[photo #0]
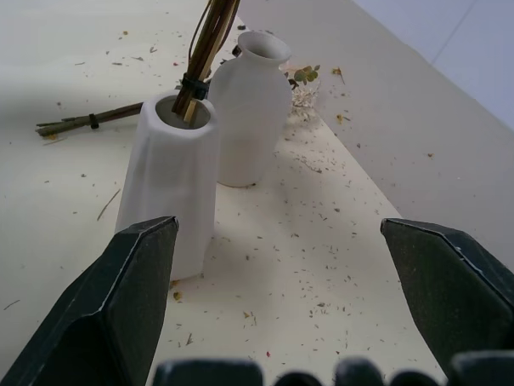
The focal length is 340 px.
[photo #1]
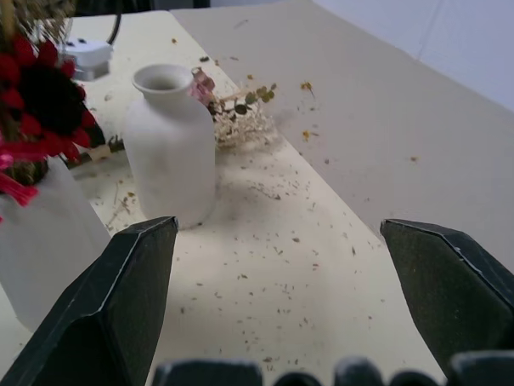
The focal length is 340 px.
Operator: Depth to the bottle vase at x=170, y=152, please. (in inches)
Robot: about 10.2 inches
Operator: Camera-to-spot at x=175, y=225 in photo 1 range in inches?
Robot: about 4.0 inches
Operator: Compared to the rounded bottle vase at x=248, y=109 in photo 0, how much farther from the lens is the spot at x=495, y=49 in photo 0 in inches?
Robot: about 12.8 inches
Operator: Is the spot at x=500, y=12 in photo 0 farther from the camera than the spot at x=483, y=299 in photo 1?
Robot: yes
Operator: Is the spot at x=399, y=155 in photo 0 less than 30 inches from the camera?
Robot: yes
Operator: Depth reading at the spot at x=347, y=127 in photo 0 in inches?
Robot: about 19.4 inches
